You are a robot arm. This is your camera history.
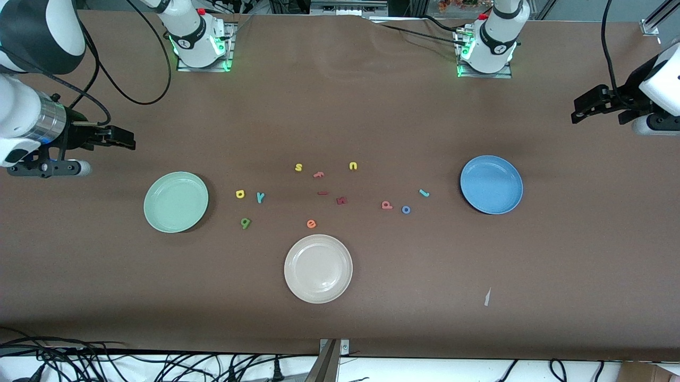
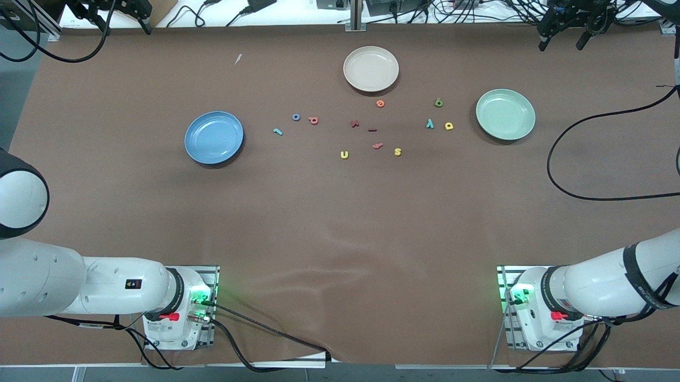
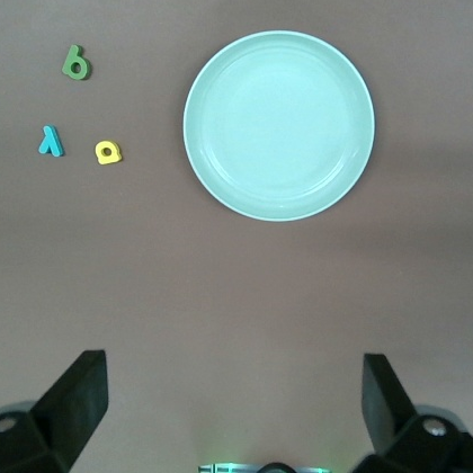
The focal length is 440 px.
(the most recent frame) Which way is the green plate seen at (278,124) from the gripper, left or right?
I'm going with right.
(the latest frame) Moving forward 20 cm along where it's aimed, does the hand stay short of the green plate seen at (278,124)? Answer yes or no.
yes
